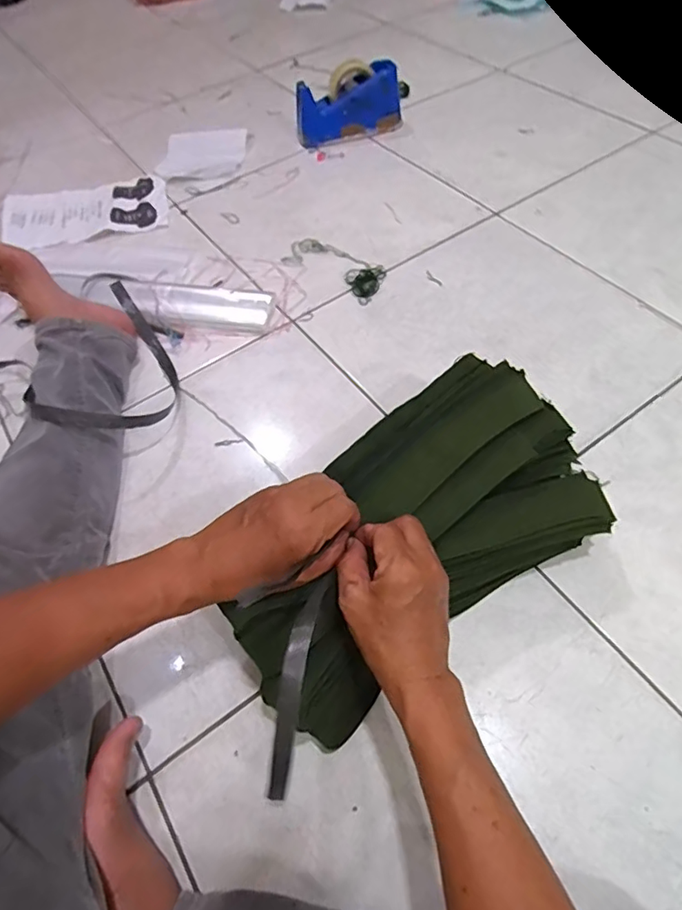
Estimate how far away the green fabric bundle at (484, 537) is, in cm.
48.1
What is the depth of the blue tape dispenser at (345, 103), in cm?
100.7
